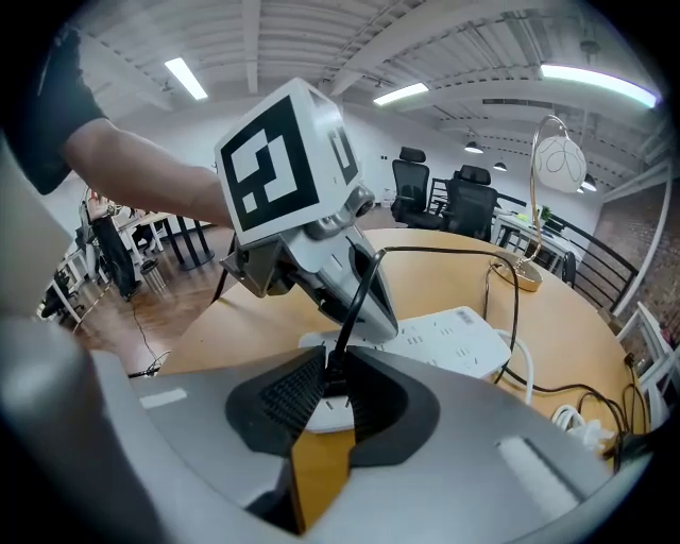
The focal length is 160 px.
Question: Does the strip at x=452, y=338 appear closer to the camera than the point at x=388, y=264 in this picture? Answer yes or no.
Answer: yes

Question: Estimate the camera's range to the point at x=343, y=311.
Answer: 5 inches

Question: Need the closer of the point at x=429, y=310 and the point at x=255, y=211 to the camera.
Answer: the point at x=255, y=211

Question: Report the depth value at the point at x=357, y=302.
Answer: 5 inches

